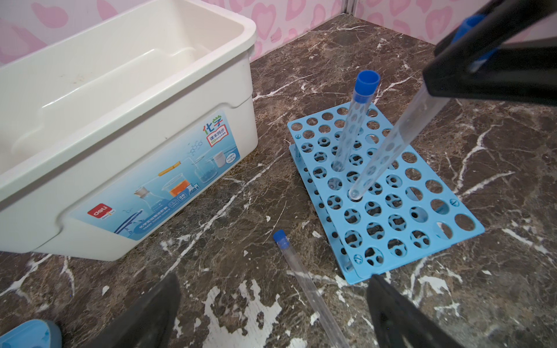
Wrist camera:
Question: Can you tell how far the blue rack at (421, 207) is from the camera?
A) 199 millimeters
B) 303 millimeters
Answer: A) 199 millimeters

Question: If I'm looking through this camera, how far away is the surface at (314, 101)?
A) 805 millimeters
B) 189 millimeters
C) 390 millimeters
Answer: C) 390 millimeters

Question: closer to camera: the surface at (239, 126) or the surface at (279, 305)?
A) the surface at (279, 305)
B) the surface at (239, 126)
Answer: A) the surface at (279, 305)

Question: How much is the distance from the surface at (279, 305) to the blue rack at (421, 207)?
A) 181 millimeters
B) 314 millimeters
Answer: A) 181 millimeters

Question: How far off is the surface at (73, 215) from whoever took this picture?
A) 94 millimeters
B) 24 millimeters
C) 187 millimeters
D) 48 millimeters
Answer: C) 187 millimeters

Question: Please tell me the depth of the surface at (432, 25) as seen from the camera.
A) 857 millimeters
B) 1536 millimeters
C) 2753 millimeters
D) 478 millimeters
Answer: D) 478 millimeters

